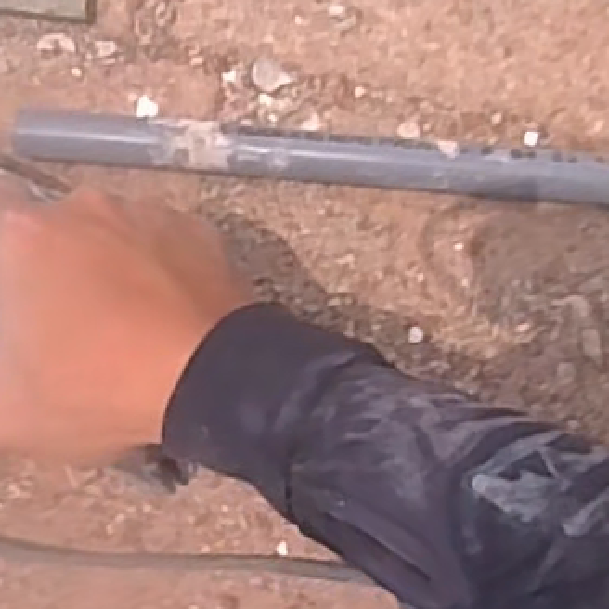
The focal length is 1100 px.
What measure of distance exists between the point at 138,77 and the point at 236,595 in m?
0.243

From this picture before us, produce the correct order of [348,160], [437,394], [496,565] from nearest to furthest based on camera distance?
1. [496,565]
2. [437,394]
3. [348,160]

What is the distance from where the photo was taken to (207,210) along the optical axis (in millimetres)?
499

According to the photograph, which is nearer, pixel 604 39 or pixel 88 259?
pixel 88 259

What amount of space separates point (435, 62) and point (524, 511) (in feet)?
0.843

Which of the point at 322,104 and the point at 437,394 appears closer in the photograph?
the point at 437,394

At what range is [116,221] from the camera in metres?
0.354

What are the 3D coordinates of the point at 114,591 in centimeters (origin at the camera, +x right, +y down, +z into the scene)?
(-8.8, 13.3, 51.8)

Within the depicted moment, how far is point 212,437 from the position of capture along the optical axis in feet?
0.985

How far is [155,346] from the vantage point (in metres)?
0.319

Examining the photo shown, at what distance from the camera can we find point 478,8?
482 millimetres

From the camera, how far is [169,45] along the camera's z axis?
0.495 m

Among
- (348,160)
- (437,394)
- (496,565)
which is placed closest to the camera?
(496,565)

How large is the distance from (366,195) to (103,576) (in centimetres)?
21.5

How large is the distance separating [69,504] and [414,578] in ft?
0.868

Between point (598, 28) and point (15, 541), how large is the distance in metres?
0.355

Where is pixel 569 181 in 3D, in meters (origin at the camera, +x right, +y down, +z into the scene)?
(0.113, -0.053, 0.469)

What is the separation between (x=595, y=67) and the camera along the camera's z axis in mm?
480

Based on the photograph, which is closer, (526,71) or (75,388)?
(75,388)

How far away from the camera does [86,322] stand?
321 mm

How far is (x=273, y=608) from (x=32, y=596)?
0.114 meters

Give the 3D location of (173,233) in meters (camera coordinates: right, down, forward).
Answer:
(-0.043, -0.023, 0.358)

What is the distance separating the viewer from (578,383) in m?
0.496
